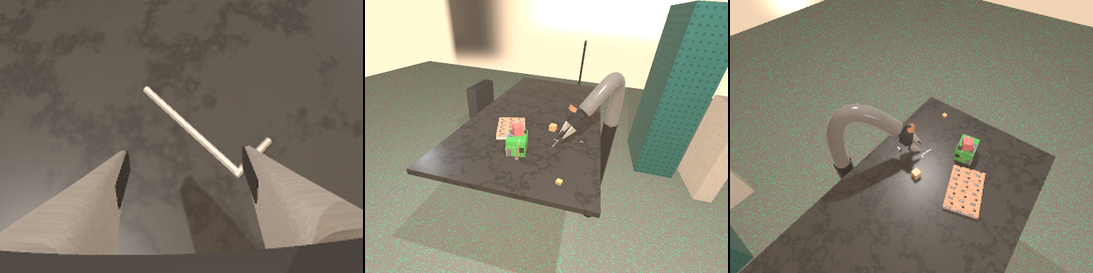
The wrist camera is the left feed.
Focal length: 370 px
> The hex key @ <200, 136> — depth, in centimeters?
About 19.2 centimeters
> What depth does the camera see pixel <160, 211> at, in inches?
About 7.2 inches
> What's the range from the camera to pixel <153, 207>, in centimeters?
About 18.4 centimeters
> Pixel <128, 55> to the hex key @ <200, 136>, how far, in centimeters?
About 6.9 centimeters
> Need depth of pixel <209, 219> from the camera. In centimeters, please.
About 18.0 centimeters
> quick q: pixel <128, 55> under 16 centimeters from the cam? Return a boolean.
False
